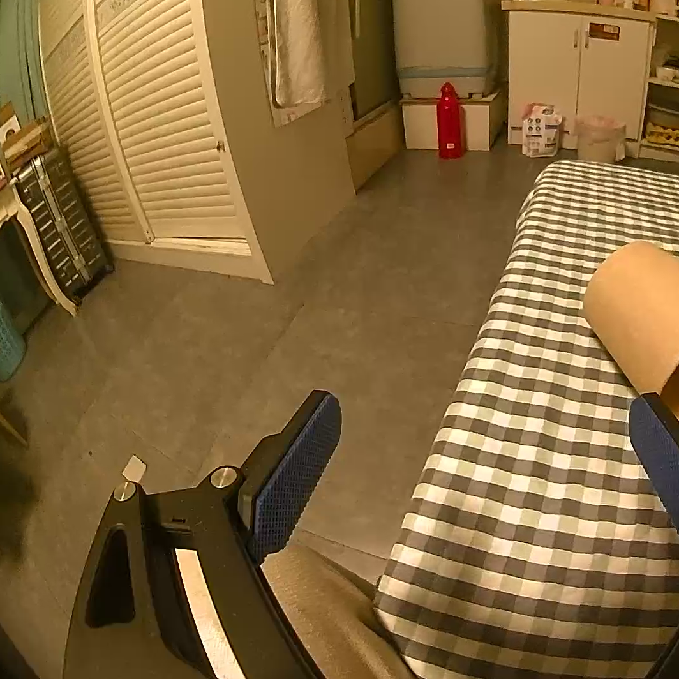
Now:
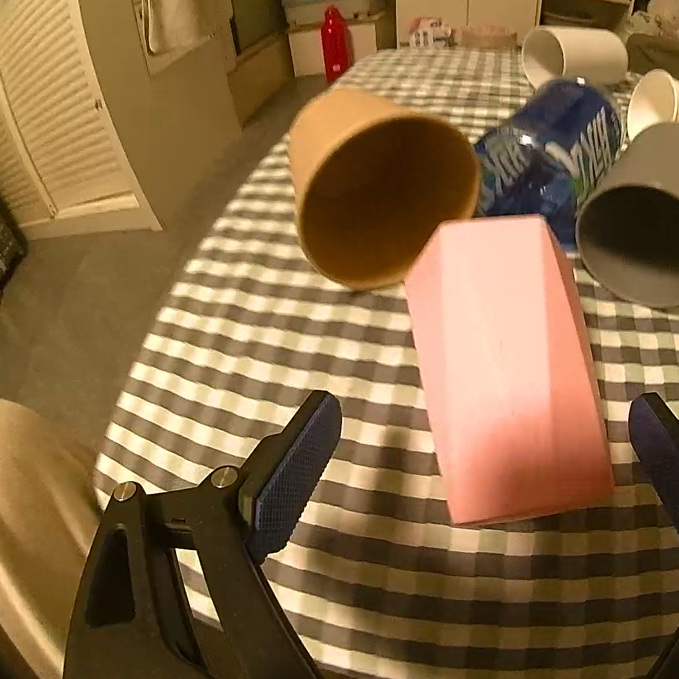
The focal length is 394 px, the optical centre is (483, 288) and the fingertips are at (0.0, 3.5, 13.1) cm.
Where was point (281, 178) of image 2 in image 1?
[540, 302]
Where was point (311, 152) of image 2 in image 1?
[660, 322]
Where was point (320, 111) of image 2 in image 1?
[642, 273]
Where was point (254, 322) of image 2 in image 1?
[571, 451]
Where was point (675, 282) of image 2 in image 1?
out of view
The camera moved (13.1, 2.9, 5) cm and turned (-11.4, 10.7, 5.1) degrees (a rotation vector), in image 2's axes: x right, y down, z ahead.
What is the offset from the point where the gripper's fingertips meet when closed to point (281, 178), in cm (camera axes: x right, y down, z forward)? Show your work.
Same point in image 1: (540, 302)
Lens distortion: too large to triangulate
Estimated depth ≈ 25.2 cm
Right of the camera ≈ -14.7 cm
Down from the camera ≈ -8.0 cm
Offset = (right, down, depth) - fingertips = (-14.7, -8.0, 25.2) - (0.0, 3.5, 13.1) = (-14.7, -11.5, 12.1) cm
Between the fingers? no
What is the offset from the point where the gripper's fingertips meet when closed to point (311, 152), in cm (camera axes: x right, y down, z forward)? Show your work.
Same point in image 1: (660, 322)
Lens distortion: too large to triangulate
Estimated depth ≈ 14.7 cm
Right of the camera ≈ -7.2 cm
Down from the camera ≈ -5.7 cm
Offset = (right, down, depth) - fingertips = (-7.2, -5.7, 14.7) - (0.0, 3.5, 13.1) = (-7.2, -9.2, 1.6) cm
Between the fingers? no
